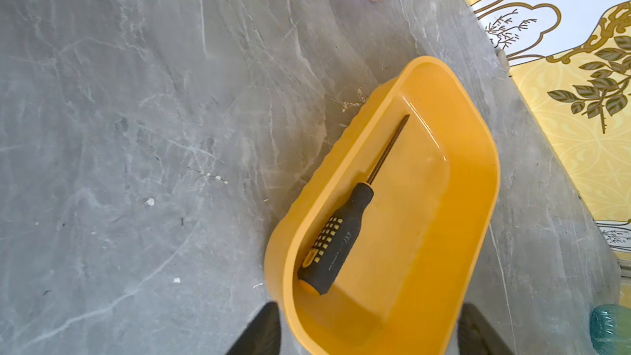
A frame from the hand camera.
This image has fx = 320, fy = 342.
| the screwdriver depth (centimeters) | 25.1 |
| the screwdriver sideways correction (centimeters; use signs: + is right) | -2.8 |
